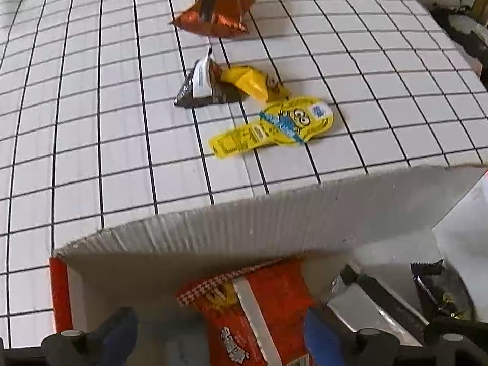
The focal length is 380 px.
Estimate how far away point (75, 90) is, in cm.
37.9
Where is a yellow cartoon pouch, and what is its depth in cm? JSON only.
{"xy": [276, 125], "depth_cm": 33.6}
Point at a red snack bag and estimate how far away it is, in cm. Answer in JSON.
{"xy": [251, 341], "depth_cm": 22.0}
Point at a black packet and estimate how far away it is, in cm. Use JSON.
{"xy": [441, 285], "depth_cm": 24.4}
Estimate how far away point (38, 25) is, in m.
0.442
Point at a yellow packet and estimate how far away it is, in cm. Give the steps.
Pixel: (251, 82)
Edge pixels: (227, 67), (282, 100)
Size in pixels = sqrt((282 - 227)^2 + (100 - 67)^2) = 64 px
Real size ≈ 6.2 cm
Depth = focal length * real size / size in pixels = 380 * 6.2 / 64 = 36.8 cm
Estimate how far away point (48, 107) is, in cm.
37.1
